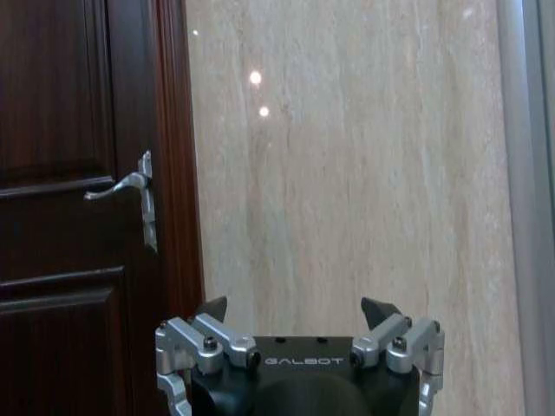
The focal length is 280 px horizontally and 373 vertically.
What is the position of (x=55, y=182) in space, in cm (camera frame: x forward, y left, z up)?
(55.7, 45.6, 4.7)

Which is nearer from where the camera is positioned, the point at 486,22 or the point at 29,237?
the point at 486,22

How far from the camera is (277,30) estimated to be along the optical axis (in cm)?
45.6

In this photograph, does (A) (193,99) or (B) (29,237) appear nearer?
(A) (193,99)

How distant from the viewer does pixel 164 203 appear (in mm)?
438

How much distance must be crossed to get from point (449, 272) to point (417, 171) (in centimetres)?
13.4

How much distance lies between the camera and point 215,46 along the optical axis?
0.459 metres

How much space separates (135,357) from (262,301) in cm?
30.2

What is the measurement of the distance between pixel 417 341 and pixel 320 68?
1.277 ft

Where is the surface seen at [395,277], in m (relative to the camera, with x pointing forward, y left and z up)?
(0.450, -0.185, -0.078)

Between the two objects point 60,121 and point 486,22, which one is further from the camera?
point 60,121

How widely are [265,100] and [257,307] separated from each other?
9.97 inches

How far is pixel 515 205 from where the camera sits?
0.443m

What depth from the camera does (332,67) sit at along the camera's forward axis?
1.487 feet

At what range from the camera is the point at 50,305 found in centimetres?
55.8

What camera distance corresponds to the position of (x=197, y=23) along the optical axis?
1.510ft

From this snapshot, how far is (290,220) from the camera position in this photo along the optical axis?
17.87 inches

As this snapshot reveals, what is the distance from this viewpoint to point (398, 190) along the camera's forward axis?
45.0 centimetres

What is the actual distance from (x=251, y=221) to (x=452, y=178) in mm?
330

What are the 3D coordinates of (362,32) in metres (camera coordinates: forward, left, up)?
(0.452, -0.134, 0.221)

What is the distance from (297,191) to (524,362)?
415mm
